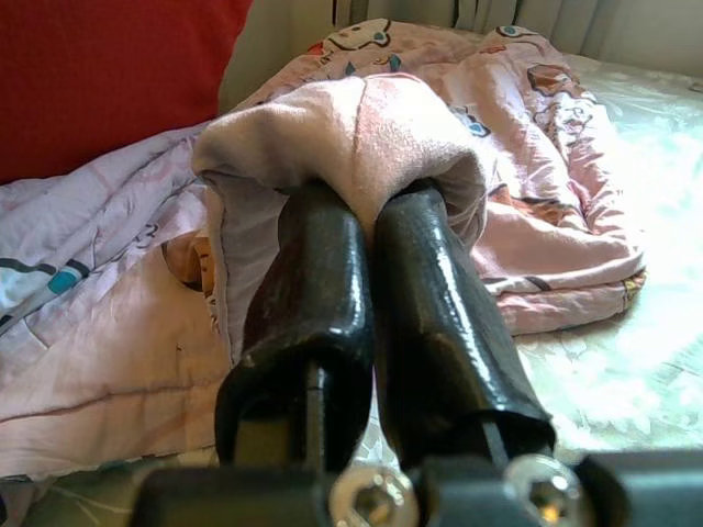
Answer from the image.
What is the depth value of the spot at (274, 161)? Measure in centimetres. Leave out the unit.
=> 8.5
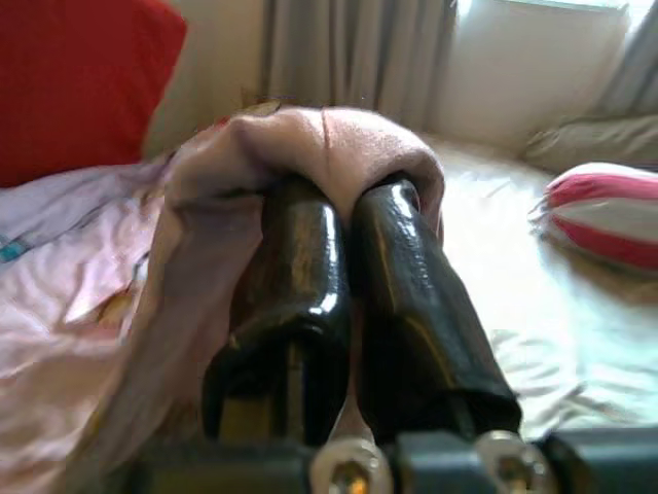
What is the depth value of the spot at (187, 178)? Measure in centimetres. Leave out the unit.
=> 8.5
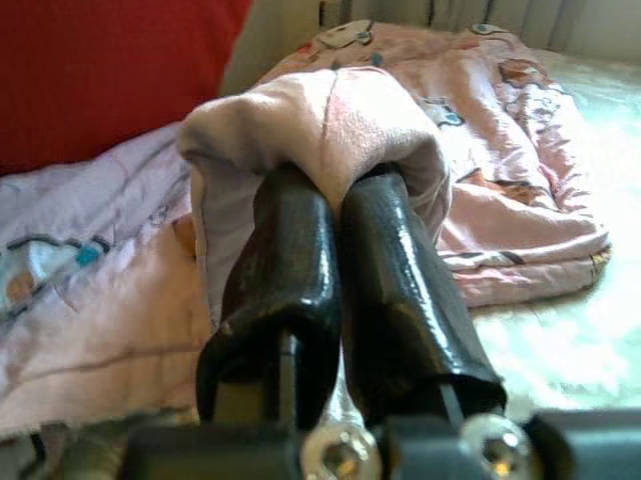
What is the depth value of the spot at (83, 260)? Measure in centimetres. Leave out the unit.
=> 47.4
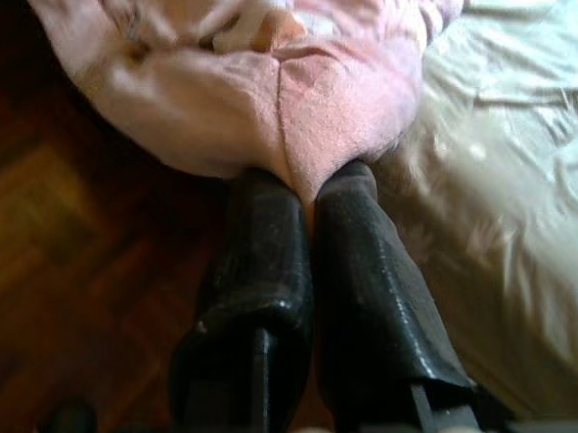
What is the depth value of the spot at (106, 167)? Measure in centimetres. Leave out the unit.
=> 77.2
